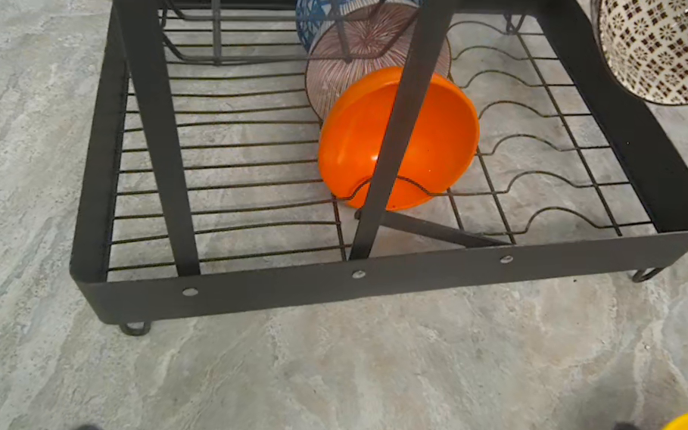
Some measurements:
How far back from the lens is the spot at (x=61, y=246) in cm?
Estimated at 35.2 centimetres.

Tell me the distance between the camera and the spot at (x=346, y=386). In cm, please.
About 33.1 centimetres from the camera.

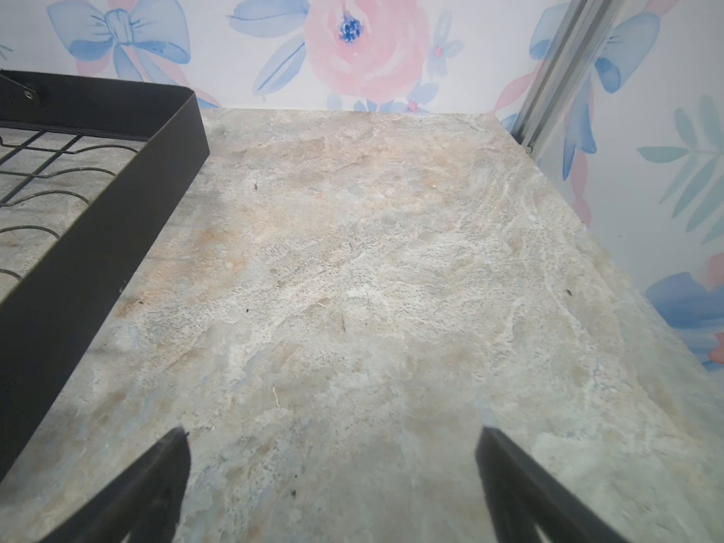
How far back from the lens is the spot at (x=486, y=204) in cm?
Estimated at 30.6 centimetres.

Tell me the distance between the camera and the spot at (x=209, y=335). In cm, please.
About 18.7 centimetres from the camera.

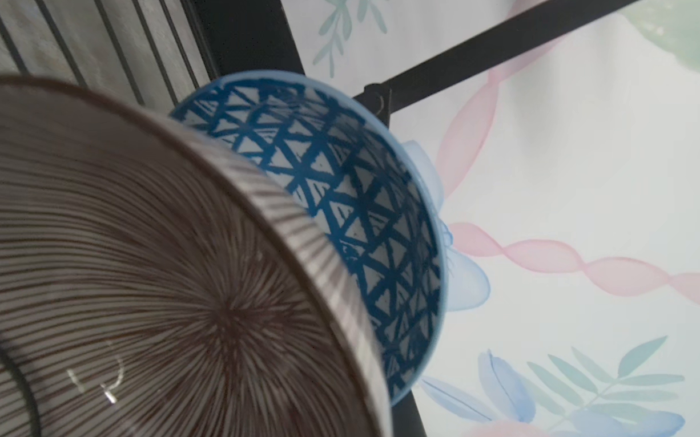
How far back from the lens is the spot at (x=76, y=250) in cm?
Estimated at 9.8 centimetres.

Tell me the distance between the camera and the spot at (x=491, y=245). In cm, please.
About 28.9 centimetres from the camera.

